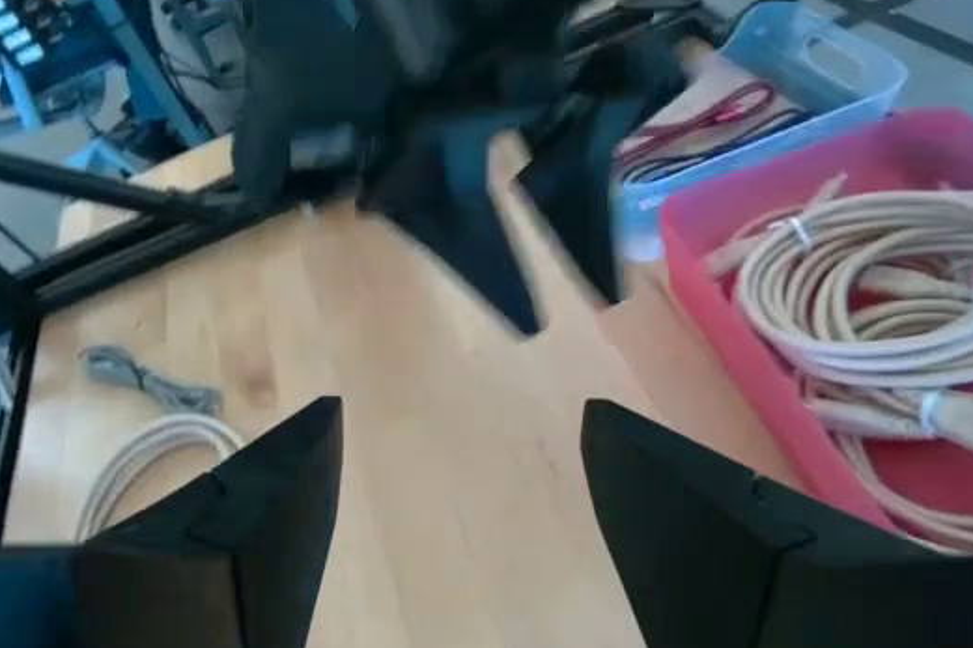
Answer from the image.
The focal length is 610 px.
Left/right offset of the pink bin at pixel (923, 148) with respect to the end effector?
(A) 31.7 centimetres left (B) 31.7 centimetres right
B
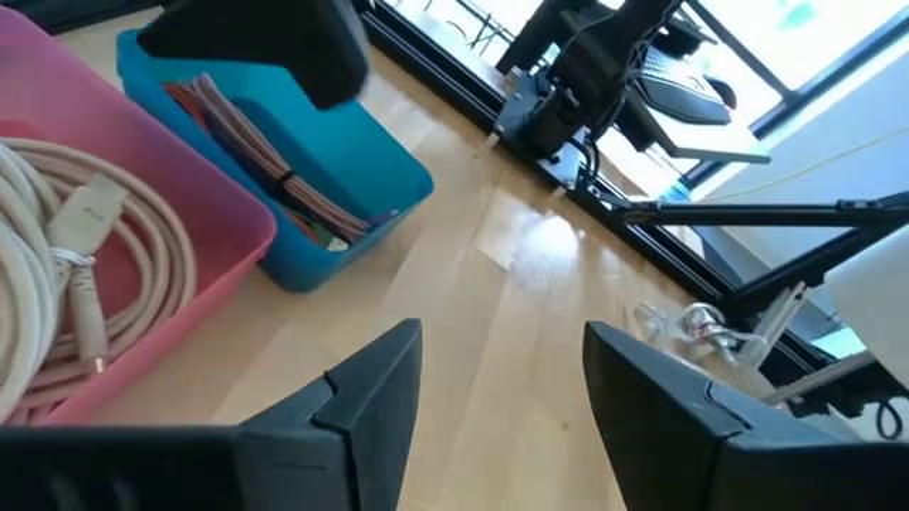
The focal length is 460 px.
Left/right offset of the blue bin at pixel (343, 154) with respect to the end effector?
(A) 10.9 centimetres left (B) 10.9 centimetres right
A
